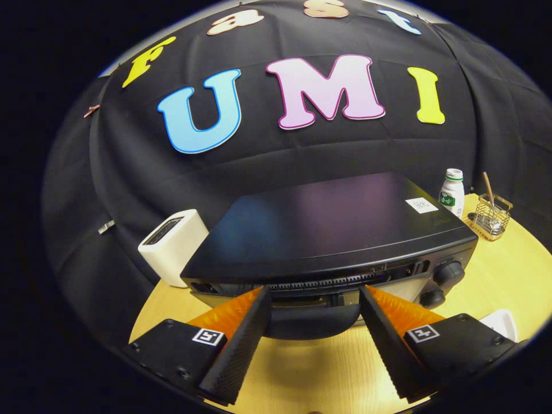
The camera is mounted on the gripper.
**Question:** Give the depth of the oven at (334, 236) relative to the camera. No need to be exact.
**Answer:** ~0.17 m

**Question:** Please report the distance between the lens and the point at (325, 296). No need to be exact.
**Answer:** ~0.14 m

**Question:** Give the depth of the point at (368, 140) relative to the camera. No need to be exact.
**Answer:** ~0.54 m

